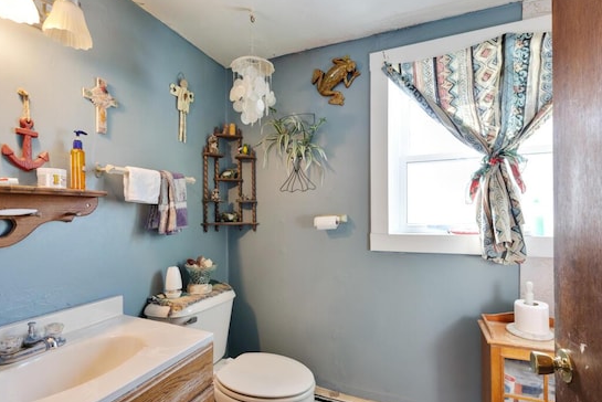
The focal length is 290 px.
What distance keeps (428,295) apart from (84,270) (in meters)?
1.54

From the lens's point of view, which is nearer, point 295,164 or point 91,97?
point 91,97

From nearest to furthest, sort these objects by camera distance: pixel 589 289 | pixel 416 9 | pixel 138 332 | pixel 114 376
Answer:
pixel 589 289
pixel 114 376
pixel 138 332
pixel 416 9

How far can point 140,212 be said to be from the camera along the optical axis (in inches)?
54.2

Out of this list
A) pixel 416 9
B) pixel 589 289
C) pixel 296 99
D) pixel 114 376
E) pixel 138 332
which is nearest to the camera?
pixel 589 289

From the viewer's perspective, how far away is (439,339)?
1441mm

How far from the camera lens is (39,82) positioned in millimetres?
1035

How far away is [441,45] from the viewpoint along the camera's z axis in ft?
4.71

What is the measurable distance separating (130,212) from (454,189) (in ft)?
5.30

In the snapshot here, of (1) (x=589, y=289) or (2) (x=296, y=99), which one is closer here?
(1) (x=589, y=289)

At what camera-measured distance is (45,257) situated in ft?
3.38

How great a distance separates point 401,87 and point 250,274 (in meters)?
1.42

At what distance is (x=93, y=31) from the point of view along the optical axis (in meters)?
1.20

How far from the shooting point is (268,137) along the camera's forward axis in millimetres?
1816

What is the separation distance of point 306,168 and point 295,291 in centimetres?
75

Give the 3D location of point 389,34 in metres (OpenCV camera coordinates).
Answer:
(0.49, -0.91, 1.57)

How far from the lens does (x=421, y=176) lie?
1.60 m

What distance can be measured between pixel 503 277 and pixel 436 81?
1.01m

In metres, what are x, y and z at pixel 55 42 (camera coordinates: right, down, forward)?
(-0.89, -0.57, 1.08)

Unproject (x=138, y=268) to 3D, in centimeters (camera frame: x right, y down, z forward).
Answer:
(-74, 31, 136)

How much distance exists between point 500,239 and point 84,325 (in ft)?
5.63

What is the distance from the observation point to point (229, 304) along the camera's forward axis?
1.58m
